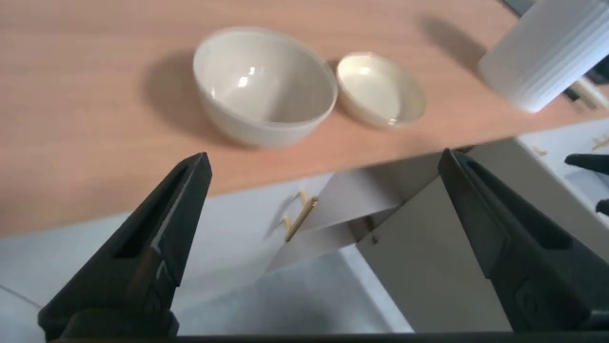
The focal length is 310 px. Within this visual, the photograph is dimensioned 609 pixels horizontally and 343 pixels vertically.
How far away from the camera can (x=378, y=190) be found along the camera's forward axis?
0.847 m

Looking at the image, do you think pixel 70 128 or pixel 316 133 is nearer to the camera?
pixel 70 128

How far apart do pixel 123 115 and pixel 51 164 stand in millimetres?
72

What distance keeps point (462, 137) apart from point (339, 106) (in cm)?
21.1

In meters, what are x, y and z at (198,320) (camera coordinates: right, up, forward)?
(-0.294, -0.409, 0.870)

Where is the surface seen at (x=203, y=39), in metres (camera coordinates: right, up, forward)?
(-0.127, 0.175, 0.393)

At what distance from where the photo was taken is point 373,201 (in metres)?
0.819

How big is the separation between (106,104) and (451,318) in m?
0.904

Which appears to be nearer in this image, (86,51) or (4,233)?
(4,233)

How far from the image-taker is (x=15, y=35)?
293mm

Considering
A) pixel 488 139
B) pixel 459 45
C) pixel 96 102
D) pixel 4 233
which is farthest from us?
pixel 459 45

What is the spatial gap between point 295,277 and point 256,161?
32.09 inches

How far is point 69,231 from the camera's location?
0.832ft

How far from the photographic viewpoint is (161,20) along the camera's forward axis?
0.388 m

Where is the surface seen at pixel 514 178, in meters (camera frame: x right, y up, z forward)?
(0.412, -0.004, 0.590)

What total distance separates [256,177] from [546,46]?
564 millimetres

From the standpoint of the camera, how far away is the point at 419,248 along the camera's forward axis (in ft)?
2.743

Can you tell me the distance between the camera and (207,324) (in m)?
0.876

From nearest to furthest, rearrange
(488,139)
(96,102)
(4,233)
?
(4,233) < (96,102) < (488,139)

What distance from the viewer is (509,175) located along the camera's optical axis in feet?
1.951

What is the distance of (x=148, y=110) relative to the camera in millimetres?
294

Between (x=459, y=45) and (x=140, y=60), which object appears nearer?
(x=140, y=60)

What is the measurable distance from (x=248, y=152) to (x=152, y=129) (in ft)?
0.295
